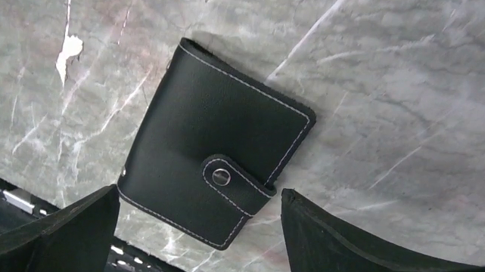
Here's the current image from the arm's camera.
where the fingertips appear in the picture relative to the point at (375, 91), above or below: Below
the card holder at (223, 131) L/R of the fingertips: Right
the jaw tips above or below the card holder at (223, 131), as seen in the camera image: Below
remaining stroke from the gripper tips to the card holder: 4 cm
